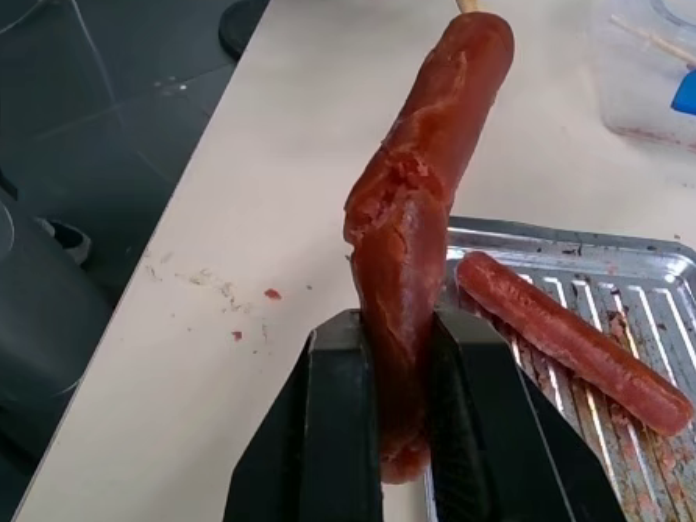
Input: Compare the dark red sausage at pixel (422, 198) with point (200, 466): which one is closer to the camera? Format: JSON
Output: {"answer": "dark red sausage at pixel (422, 198)"}
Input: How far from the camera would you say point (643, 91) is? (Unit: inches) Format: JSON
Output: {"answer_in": 12.2}
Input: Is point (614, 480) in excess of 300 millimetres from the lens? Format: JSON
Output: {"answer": false}
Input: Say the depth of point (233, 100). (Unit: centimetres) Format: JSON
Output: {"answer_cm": 29.8}
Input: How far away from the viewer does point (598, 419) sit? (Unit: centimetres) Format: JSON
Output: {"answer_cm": 20.8}
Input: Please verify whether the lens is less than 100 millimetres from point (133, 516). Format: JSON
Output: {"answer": false}
